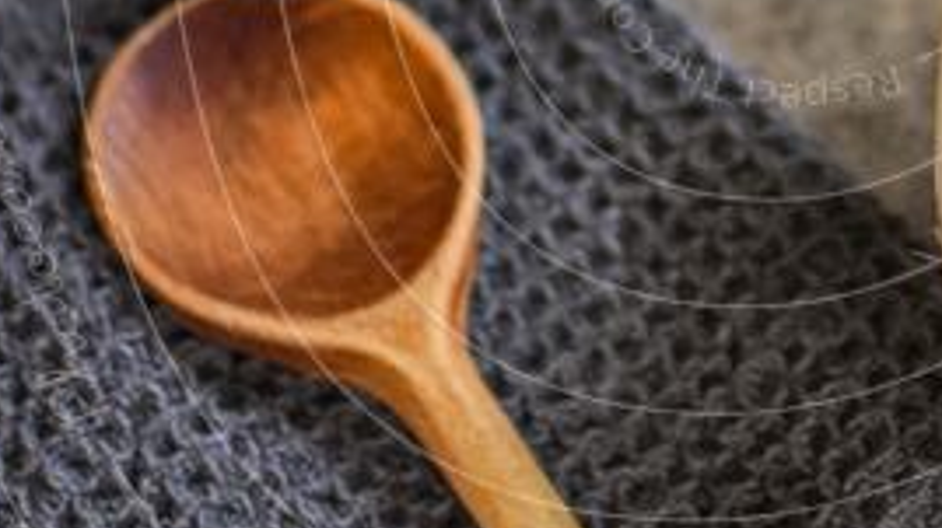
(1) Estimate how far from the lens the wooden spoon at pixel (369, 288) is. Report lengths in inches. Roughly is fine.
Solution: 26 inches
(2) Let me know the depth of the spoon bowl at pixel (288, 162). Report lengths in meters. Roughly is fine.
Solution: 0.67 meters
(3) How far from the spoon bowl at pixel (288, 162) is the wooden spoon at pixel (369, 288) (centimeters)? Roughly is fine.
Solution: 3 centimeters
